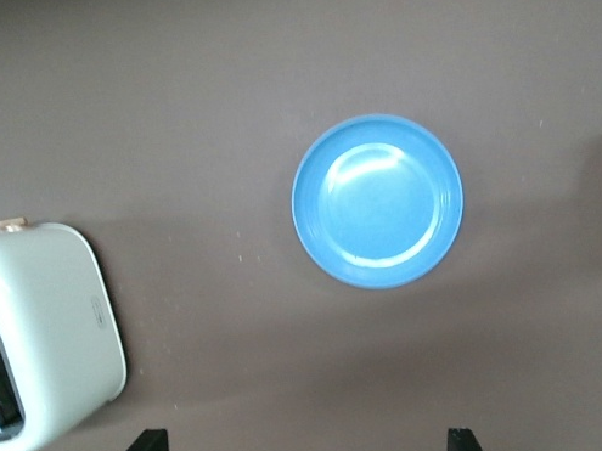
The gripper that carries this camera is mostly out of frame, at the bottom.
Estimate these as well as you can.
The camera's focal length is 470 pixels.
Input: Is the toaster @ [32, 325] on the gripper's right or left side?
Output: left
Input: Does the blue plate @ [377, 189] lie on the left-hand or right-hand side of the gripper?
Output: right
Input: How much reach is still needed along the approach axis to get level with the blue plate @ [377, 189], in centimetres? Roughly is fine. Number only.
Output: 41
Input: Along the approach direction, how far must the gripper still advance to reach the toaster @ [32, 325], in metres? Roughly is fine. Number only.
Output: 0.28
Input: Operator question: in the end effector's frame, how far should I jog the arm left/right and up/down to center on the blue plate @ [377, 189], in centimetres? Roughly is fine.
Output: right 5; up 11
